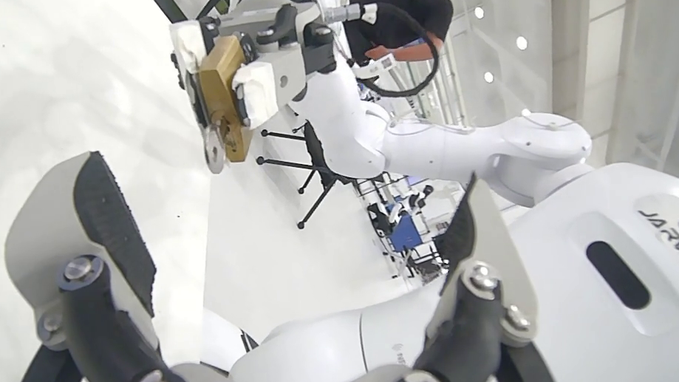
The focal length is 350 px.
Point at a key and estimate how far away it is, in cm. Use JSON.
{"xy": [213, 152], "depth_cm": 14.3}
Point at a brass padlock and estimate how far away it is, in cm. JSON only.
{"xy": [220, 74], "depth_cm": 12.9}
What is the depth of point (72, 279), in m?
0.071
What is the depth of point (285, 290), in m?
2.164
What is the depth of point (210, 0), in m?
1.612
